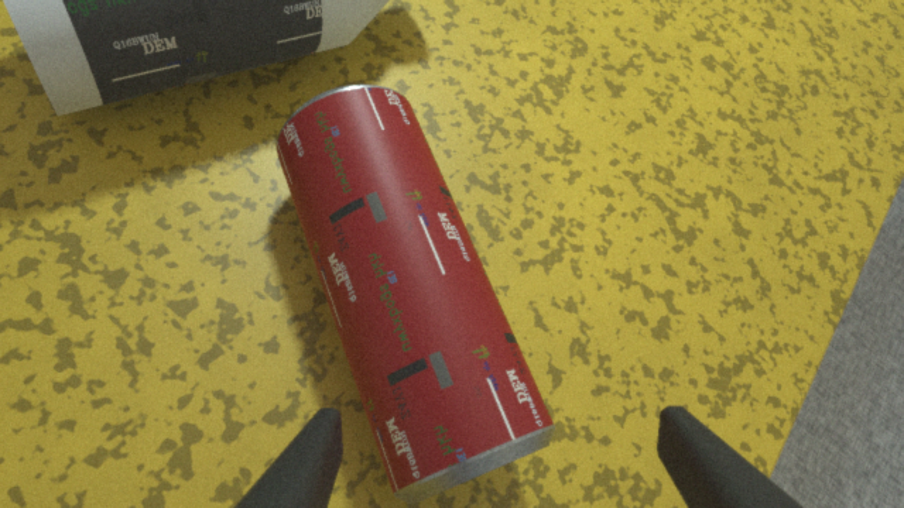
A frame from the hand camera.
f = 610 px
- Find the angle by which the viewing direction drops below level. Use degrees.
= 60
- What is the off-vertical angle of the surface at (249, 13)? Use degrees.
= 25
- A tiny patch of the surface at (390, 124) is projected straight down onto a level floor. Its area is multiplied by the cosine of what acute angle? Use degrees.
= 16
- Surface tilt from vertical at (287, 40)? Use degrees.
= 2
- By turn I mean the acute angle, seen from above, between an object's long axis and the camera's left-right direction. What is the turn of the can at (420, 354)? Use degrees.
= 67
